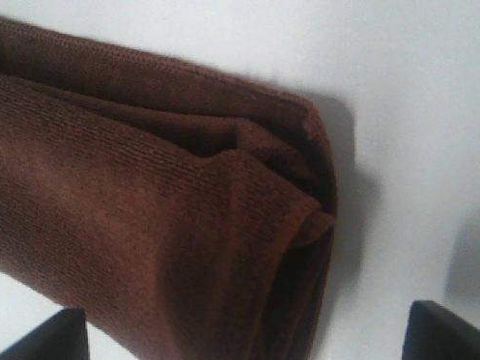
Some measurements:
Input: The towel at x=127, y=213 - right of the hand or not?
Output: no
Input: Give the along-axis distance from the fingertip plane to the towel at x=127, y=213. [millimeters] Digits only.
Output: 43
